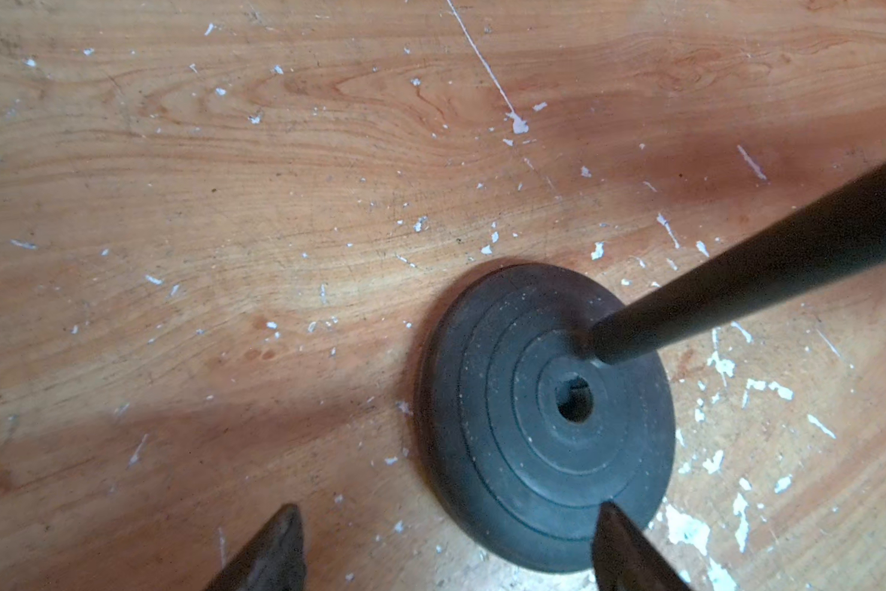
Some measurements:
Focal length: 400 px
> how about the pole @ x=800, y=252, up or down from the gripper axis in the gripper cam? Tell me briefly.
Up, as the camera sees it.
> Need the left-right offset of the pole @ x=800, y=252 wrt the fingertips. Tell me briefly.
7.1 centimetres right, more or less.
> In this picture, how far from the camera is the pole @ x=800, y=252? Tell me briefly.
About 8.1 centimetres.
